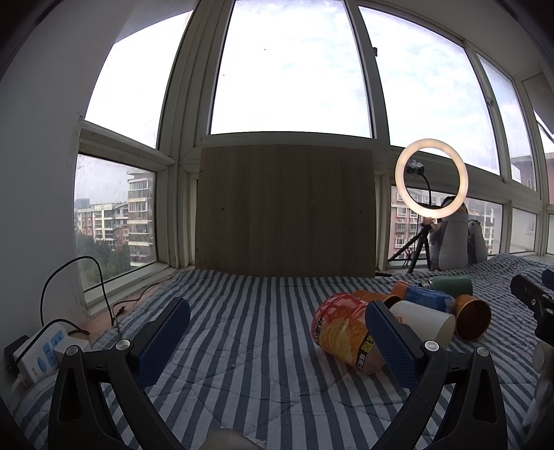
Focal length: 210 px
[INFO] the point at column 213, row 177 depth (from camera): 62.6 centimeters
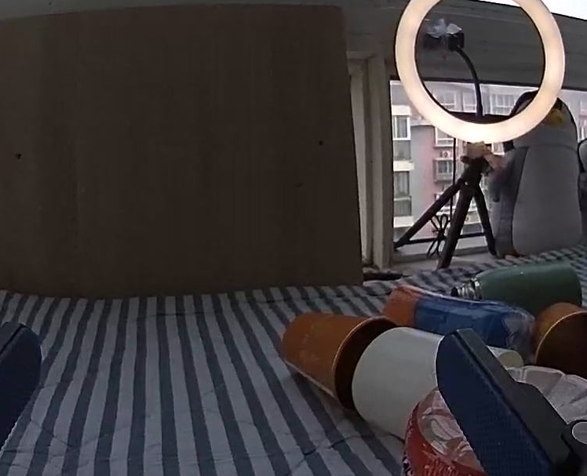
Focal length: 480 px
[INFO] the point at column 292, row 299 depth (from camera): 59.2 centimeters
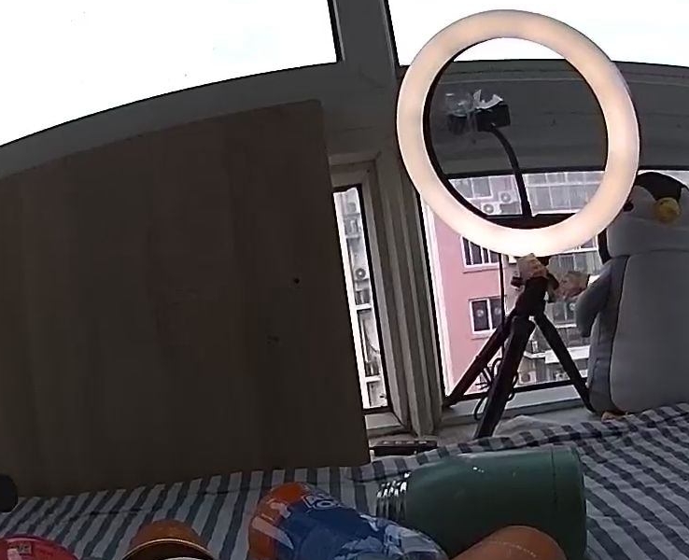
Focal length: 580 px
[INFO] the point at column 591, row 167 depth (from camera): 64.6 centimeters
